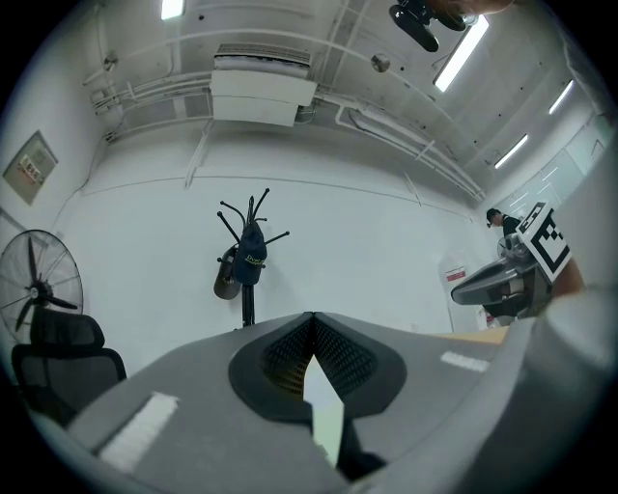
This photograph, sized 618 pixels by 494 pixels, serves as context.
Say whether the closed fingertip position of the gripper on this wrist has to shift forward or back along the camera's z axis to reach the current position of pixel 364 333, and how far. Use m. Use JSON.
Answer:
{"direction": "back", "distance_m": 0.035}

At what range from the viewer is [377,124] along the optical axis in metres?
1.293

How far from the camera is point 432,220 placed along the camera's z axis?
1.586m

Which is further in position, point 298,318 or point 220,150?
point 220,150

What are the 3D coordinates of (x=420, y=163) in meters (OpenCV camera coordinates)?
(2.346, -1.726, 2.454)

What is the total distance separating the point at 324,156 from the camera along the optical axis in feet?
4.901

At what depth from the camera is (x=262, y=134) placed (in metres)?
1.427

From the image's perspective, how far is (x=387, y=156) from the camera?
202.7 centimetres

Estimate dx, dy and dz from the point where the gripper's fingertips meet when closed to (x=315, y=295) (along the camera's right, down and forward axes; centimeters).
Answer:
(1.6, 24.9, 70.4)

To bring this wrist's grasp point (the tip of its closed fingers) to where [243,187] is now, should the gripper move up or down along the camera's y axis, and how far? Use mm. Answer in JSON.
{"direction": "up", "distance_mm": 478}

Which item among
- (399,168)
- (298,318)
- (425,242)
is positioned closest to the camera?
(298,318)

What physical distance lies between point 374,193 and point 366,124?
765 millimetres

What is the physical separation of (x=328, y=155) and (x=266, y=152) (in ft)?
2.316

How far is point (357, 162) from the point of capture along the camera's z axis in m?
1.637

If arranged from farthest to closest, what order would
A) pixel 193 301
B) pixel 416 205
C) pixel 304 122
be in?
pixel 416 205, pixel 304 122, pixel 193 301

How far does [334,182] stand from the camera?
1.301 metres

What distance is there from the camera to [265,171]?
113.4 cm

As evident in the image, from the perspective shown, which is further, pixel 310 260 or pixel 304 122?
pixel 304 122

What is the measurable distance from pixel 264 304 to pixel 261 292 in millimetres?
64

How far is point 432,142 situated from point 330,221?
189.1 cm

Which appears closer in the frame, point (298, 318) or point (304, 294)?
point (298, 318)

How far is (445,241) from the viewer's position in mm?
1503

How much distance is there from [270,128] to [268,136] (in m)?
0.228

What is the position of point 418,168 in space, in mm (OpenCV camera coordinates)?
(2095, -1474, 2271)

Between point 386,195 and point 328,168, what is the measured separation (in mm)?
708

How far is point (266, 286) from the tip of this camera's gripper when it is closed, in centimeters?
72.7

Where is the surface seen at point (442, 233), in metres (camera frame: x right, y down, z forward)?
(1.753, -0.130, 1.548)
